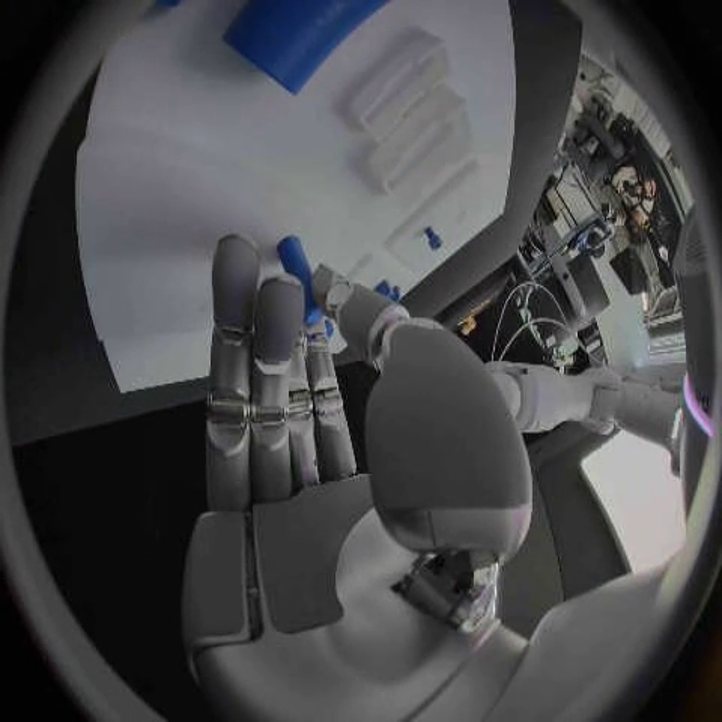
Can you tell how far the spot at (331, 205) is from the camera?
About 12.4 centimetres from the camera.
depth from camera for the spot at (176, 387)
Looks like 19.6 centimetres.
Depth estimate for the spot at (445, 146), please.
I'd estimate 11.2 centimetres.
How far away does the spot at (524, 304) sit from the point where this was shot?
Approximately 92.9 centimetres.
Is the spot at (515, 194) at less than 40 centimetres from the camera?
Yep
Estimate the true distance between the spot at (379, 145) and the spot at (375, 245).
roughly 9.0 centimetres
